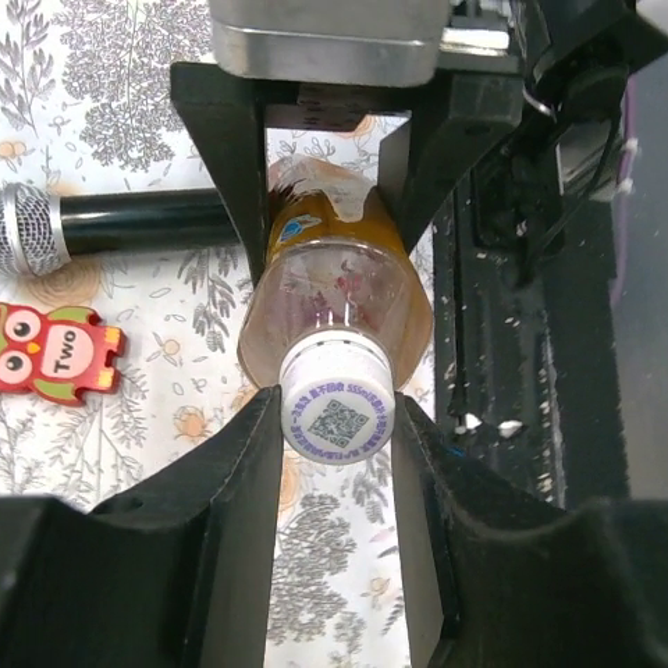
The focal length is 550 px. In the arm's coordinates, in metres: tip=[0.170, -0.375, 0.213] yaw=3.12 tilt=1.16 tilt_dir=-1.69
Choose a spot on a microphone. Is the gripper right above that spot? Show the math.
Microphone: pixel (91, 223)
Going straight down, the gripper lands at: (338, 405)
Error right in the image: about -0.107 m
Error up in the image: about 0.117 m
Image right, in the arm's axes = (cos(yaw), sin(yaw)) = (cos(3.12), sin(3.12)) = (-1.000, 0.022)
Image up, in the arm's axes = (-sin(yaw), cos(yaw)) = (-0.022, -1.000)
Move = error right * image right + error up * image up = -0.107 * (-1.000, 0.022) + 0.117 * (-0.022, -1.000) = (0.104, -0.119) m
Target = tip + move = (0.170, -0.375) + (0.104, -0.119) = (0.274, -0.494) m
Length of the move = sqrt(0.104^2 + (-0.119)^2) = 0.158 m
Lined up (within 0.02 m)? 0.158 >= 0.02, so no
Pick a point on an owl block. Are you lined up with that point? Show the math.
Owl block: pixel (49, 354)
Going straight down, the gripper lands at: (338, 405)
Error right in the image: about -0.124 m
Error up in the image: about 0.047 m
Image right, in the arm's axes = (cos(yaw), sin(yaw)) = (cos(3.12), sin(3.12)) = (-1.000, 0.022)
Image up, in the arm's axes = (-sin(yaw), cos(yaw)) = (-0.022, -1.000)
Move = error right * image right + error up * image up = -0.124 * (-1.000, 0.022) + 0.047 * (-0.022, -1.000) = (0.123, -0.050) m
Target = tip + move = (0.170, -0.375) + (0.123, -0.050) = (0.293, -0.425) m
Length of the move = sqrt(0.123^2 + (-0.050)^2) = 0.133 m
Lined up (within 0.02 m)? 0.133 >= 0.02, so no
